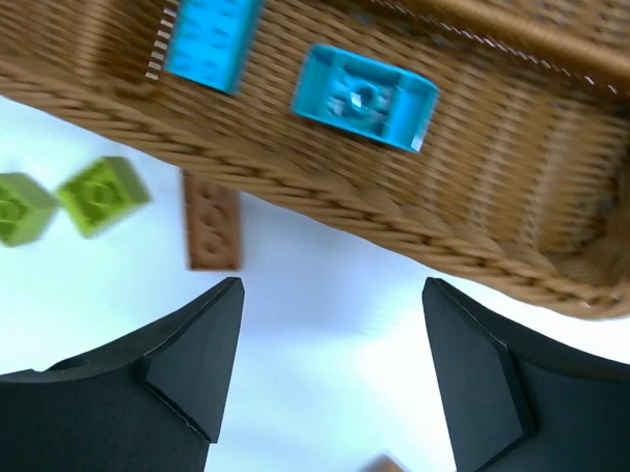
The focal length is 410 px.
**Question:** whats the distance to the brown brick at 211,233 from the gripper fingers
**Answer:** 116 mm.

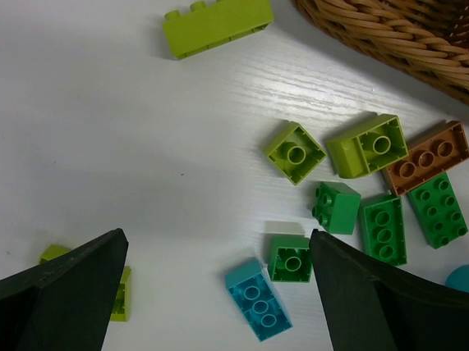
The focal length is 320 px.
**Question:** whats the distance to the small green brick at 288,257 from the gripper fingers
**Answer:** 115 mm.

